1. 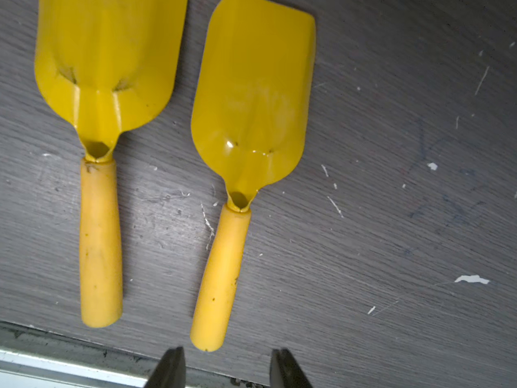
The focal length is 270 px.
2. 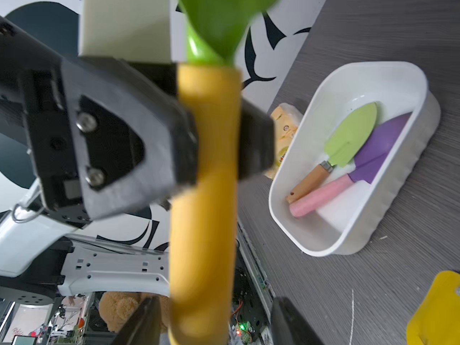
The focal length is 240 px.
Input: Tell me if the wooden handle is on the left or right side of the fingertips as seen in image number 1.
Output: Left.
